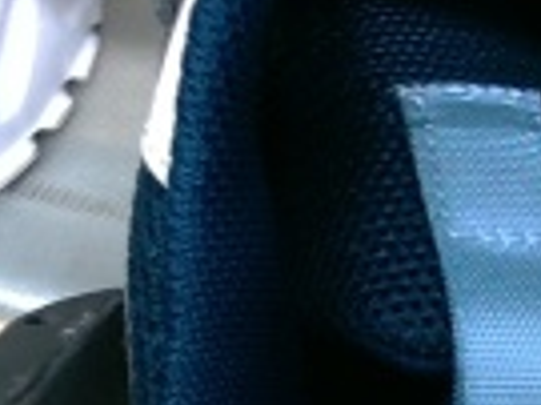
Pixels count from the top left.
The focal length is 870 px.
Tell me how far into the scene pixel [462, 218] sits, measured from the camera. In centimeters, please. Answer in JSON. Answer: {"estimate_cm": 7.6}
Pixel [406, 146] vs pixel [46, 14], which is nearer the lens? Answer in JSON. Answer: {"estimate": "pixel [406, 146]"}
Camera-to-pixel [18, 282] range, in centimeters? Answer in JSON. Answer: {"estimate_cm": 17.4}
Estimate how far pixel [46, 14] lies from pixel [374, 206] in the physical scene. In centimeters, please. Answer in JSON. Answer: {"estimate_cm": 12.5}
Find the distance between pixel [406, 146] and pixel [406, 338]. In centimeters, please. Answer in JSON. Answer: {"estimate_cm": 1.8}
